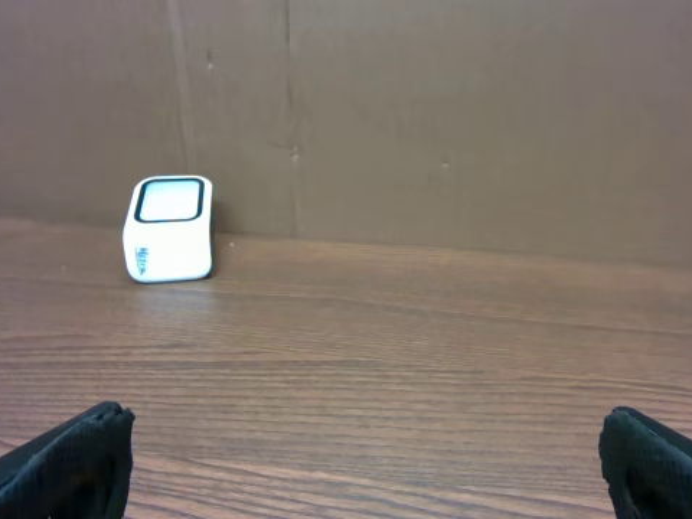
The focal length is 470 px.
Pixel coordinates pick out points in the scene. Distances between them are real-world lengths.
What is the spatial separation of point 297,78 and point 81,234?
36.7 cm

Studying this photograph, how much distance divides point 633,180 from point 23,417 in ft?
2.13

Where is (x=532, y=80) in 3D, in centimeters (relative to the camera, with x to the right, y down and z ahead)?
(21.3, -20.5, 51.7)

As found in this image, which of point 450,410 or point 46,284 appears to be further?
point 46,284

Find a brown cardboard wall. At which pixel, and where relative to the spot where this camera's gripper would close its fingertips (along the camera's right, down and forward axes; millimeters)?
(499,117), offset (176, -203, 447)

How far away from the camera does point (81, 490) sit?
3.28 inches

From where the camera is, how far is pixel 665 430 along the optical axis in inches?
3.02

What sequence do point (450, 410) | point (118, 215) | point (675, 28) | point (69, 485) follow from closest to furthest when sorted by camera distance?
point (69, 485) < point (450, 410) < point (675, 28) < point (118, 215)

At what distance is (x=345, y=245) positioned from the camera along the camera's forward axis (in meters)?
0.63

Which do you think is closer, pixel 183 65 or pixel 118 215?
pixel 183 65

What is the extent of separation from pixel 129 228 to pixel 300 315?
212 mm

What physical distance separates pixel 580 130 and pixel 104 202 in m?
0.65

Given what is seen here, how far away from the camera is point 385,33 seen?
0.53 m

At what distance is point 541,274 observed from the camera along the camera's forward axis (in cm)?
55.8

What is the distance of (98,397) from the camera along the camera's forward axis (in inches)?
14.61

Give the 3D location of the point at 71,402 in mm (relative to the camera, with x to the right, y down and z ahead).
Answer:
(-207, 109, 367)

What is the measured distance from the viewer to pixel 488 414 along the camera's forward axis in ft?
1.15

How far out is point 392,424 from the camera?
1.121ft
